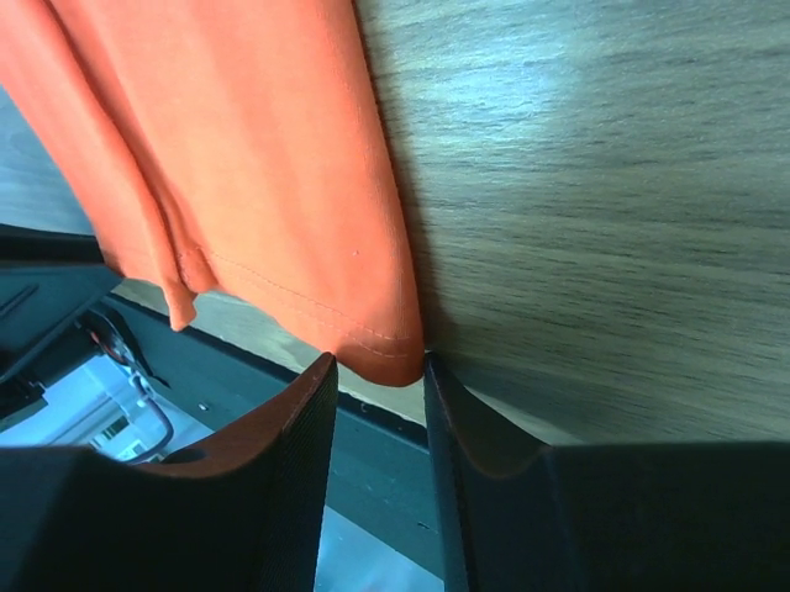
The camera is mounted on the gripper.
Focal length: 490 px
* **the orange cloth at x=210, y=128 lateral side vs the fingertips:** left
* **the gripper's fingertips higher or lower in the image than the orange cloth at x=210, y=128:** lower
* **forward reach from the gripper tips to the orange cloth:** 5 cm
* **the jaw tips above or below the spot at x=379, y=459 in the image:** above
